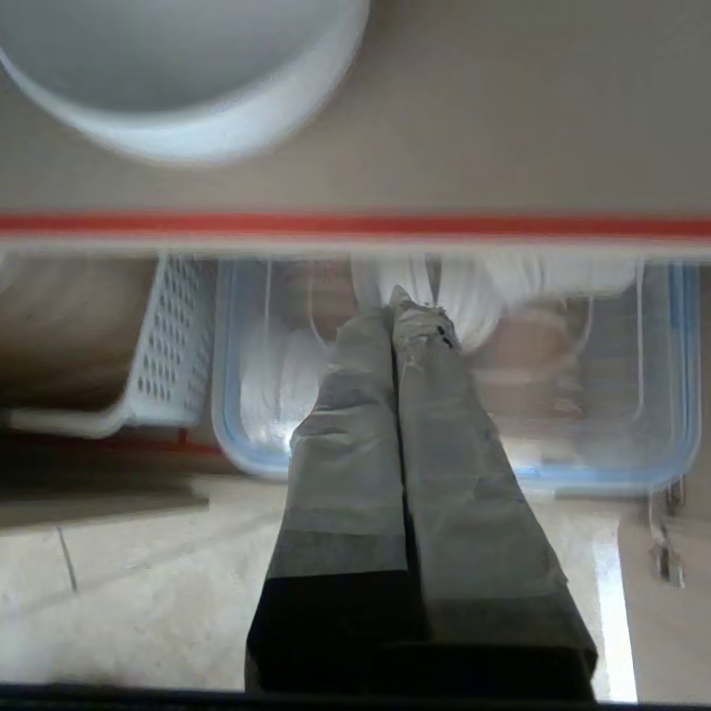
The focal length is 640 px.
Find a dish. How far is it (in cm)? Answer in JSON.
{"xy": [168, 68], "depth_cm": 21.3}
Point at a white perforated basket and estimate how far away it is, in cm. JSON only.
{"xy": [168, 346], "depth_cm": 51.3}
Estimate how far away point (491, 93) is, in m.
0.23
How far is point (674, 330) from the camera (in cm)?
39.5
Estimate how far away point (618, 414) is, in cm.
39.1
